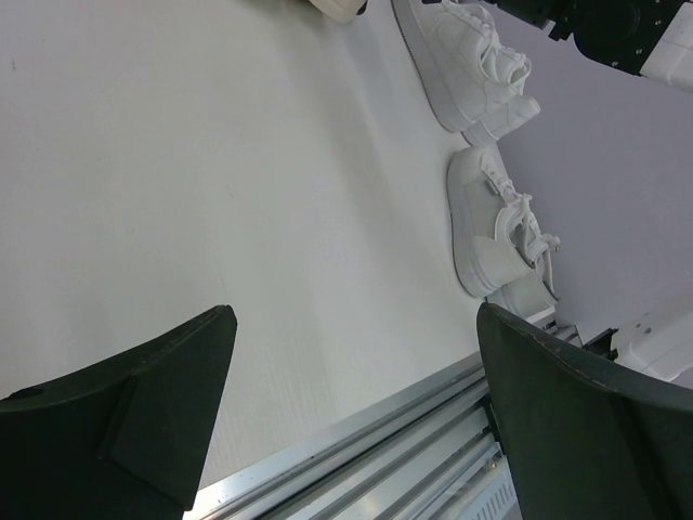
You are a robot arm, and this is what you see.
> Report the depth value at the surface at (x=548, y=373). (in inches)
3.7 in
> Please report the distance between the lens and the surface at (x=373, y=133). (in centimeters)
51.0 cm
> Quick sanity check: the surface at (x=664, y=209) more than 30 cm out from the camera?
Yes
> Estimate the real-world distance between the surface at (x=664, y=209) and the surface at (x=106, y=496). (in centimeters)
85.9 cm
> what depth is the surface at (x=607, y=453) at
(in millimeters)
71 mm
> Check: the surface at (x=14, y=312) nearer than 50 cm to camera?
Yes
